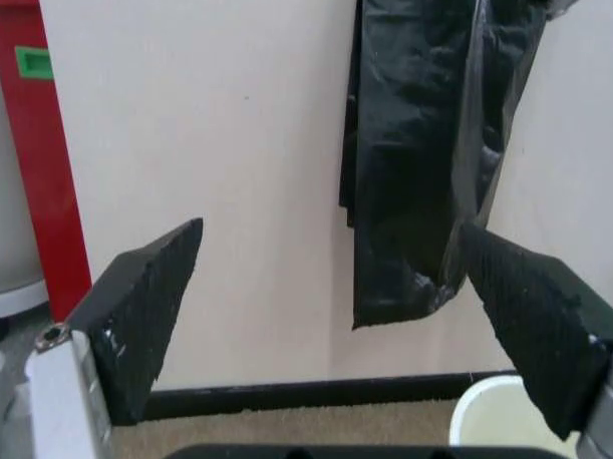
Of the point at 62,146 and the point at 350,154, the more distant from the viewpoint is the point at 62,146.
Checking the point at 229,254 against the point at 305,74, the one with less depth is the point at 305,74.
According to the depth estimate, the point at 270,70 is 49.3 cm from the camera.
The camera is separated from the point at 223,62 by 48.0 cm.
